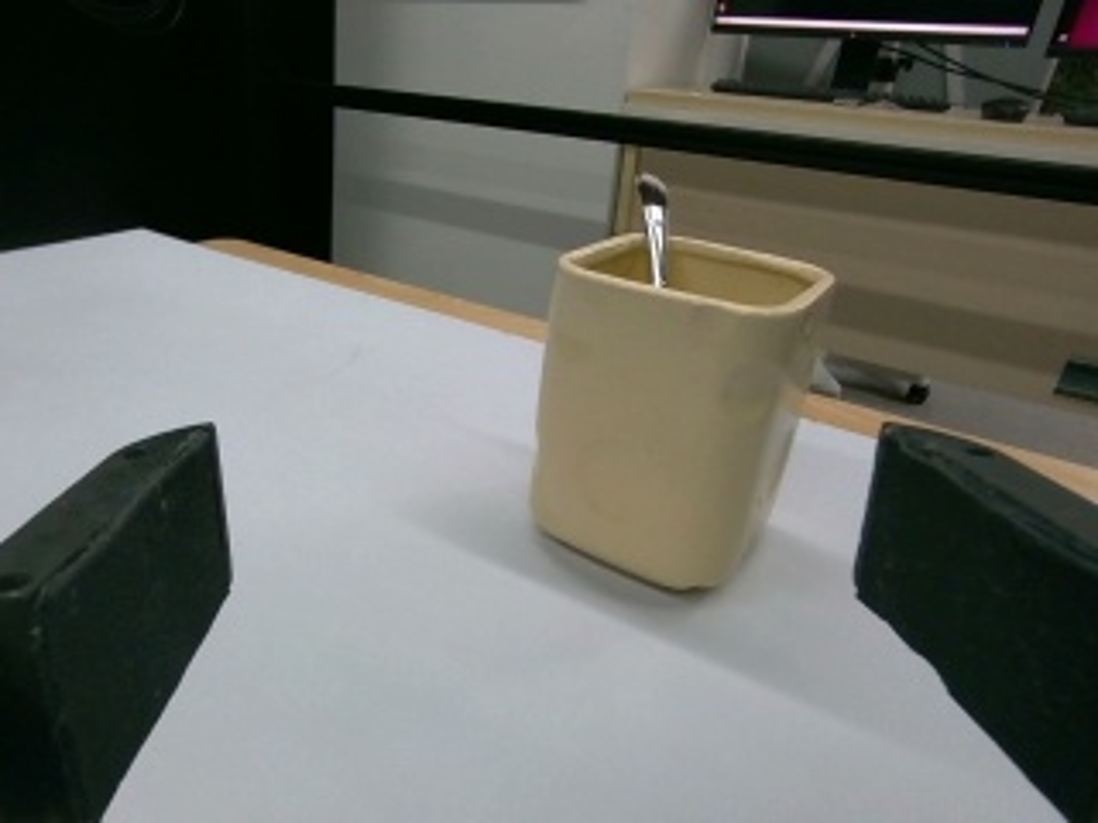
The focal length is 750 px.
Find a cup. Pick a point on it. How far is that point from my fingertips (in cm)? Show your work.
Where the fingertips would meet: at (537, 467), depth ≈ 11.2 cm
Cup: at (681, 361), depth ≈ 22.6 cm
Forward = object depth - fingertip depth = 22.6 - 11.2 = 11.4 cm
Right of the fingertips ≈ 5.3 cm
Down from the fingertips ≈ -2.4 cm
Total distance = √(forward² + right² + down²) = √(11.4² + 5.3² + (-2.4)²) = 12.8 cm
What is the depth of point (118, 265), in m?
0.59
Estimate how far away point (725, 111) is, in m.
1.31
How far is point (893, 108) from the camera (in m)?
1.28
